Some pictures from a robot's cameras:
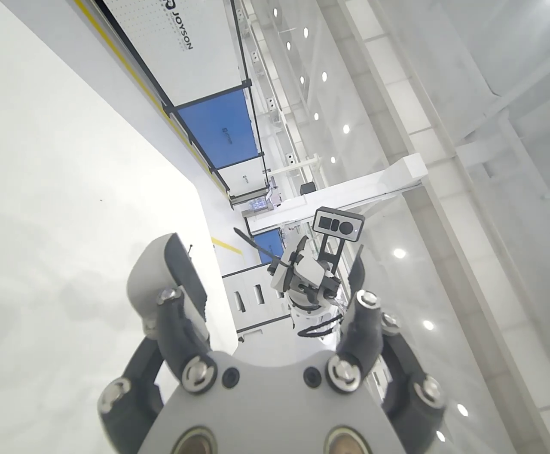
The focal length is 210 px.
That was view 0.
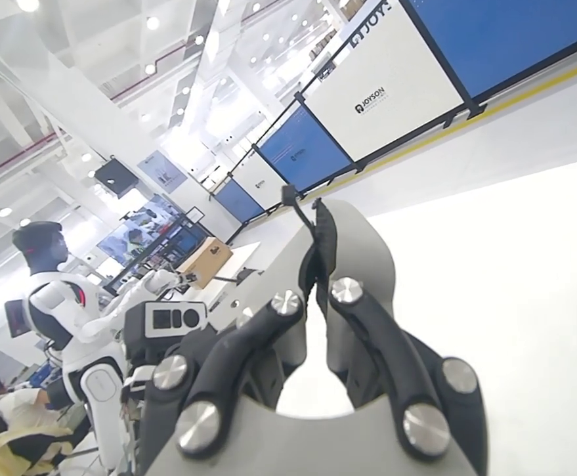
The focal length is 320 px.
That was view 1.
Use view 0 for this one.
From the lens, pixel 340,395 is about 5.5 cm away.
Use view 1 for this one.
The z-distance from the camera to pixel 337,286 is 8.8 cm.
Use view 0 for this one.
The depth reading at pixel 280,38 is 487.8 cm.
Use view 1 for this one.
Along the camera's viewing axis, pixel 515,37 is 165.2 cm out.
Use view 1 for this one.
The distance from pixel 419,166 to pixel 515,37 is 97.2 cm.
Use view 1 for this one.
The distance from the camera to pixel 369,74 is 237.2 cm.
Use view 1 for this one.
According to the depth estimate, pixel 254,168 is 438.7 cm from the camera.
